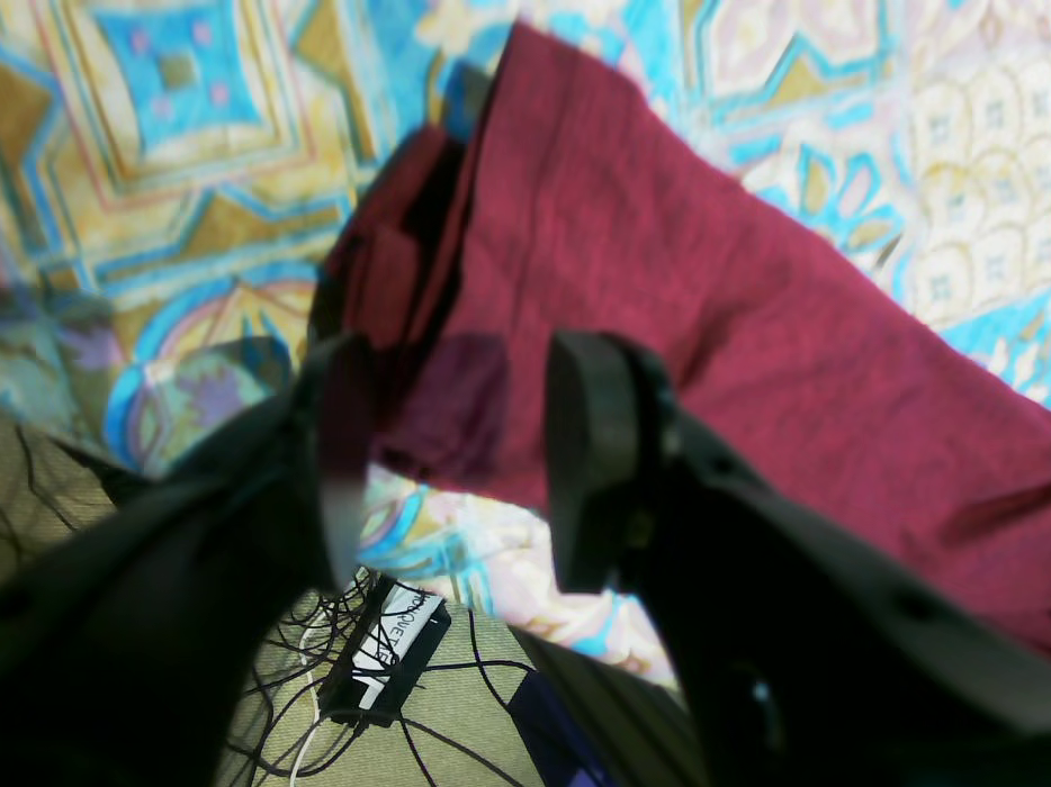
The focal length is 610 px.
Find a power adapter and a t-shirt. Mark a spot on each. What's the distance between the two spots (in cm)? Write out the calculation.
Power adapter: pixel (384, 662), depth: about 97.1 cm
T-shirt: pixel (703, 281), depth: about 18.1 cm
Offset in the image plane: about 48.9 cm
Depth offset = 97.1 - 18.1 = 79.0 cm
Straight-line distance = sqrt(offset in the image plane^2 + depth offset^2) = sqrt(48.9^2 + 79.0^2) = 92.9 cm
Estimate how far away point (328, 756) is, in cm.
100.9
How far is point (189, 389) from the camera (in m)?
0.155
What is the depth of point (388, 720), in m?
1.001
